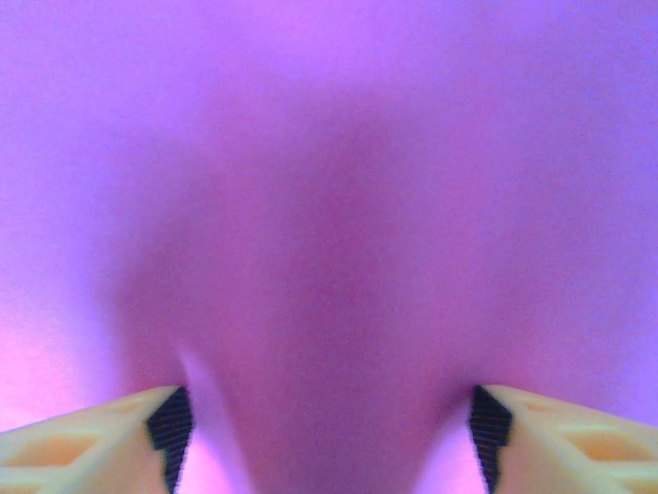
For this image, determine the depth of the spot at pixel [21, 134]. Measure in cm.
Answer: 7.5cm
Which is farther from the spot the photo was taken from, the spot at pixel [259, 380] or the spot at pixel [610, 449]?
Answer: the spot at pixel [259, 380]
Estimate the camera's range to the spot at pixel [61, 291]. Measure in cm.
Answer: 8.4cm
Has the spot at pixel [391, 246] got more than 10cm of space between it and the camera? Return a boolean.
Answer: false
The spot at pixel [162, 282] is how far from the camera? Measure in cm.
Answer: 8.4cm
